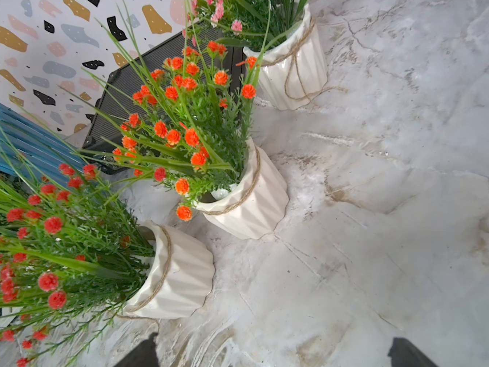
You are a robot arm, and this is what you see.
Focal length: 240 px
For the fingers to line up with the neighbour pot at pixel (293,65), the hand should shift 0.019 meters right.
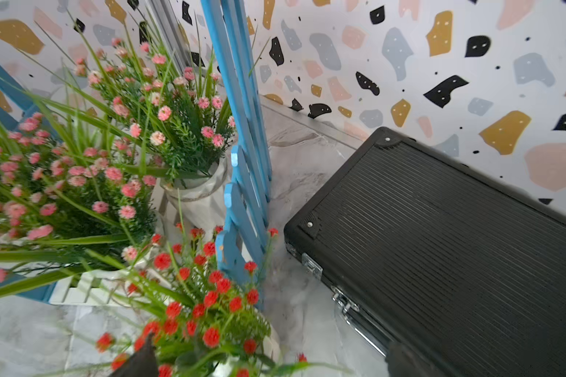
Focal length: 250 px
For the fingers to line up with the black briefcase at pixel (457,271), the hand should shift 0.176 meters right.
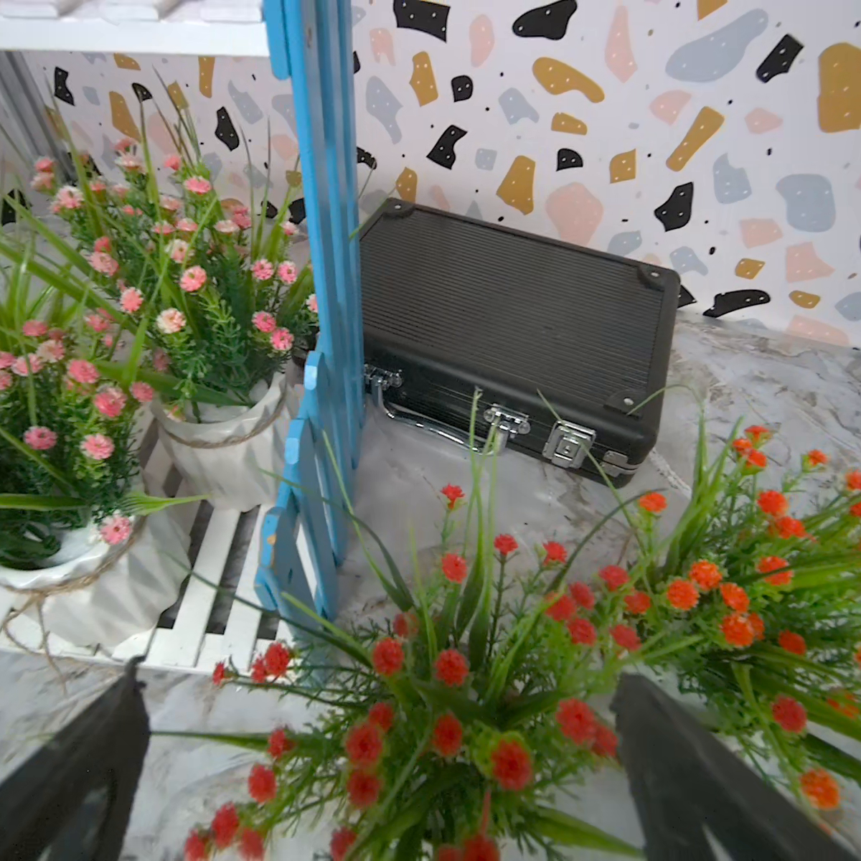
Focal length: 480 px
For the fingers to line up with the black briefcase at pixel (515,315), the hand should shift 0.104 meters right.
